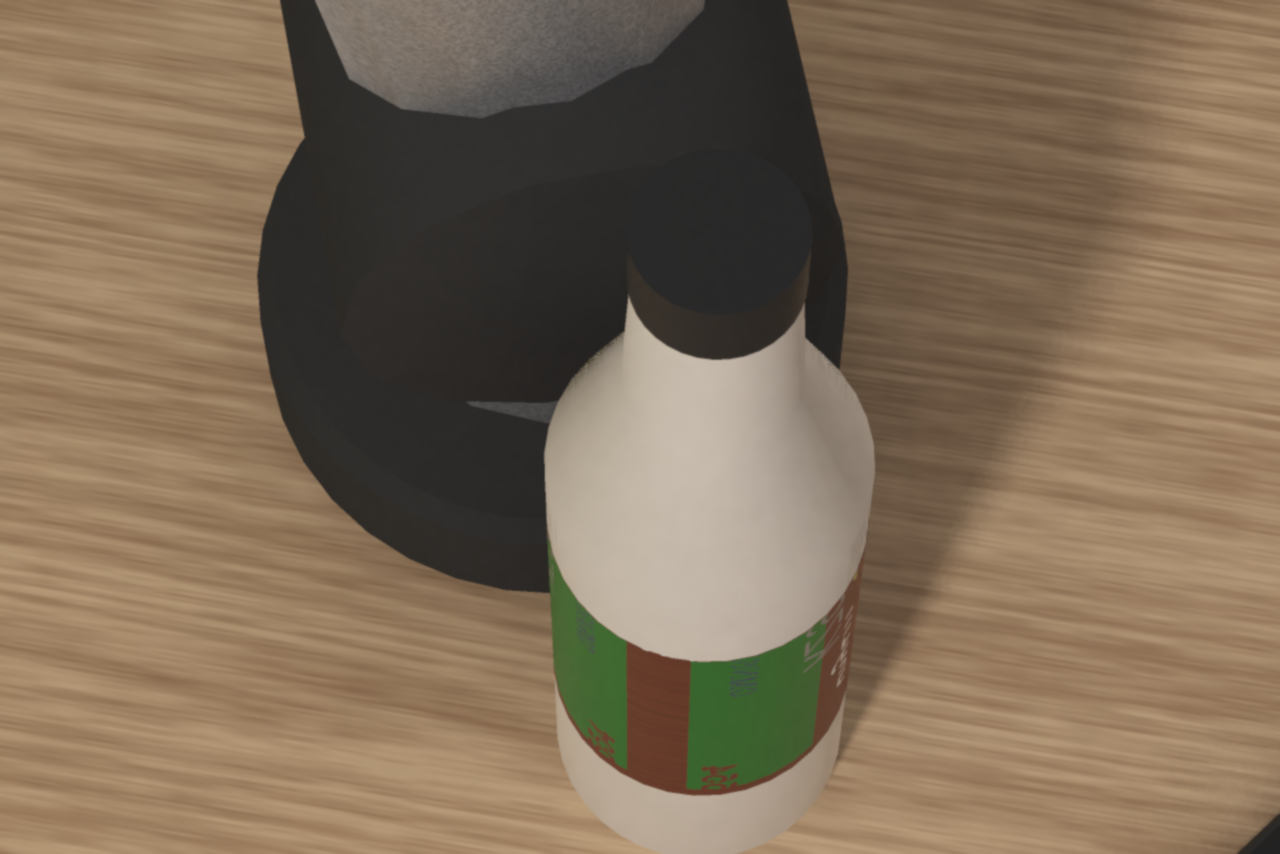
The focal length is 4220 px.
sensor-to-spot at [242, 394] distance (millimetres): 921
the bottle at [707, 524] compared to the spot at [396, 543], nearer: bottle at [707, 524]
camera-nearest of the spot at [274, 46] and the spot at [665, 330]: spot at [665, 330]
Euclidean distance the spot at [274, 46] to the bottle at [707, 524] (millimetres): 262
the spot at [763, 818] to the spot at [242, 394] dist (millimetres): 153
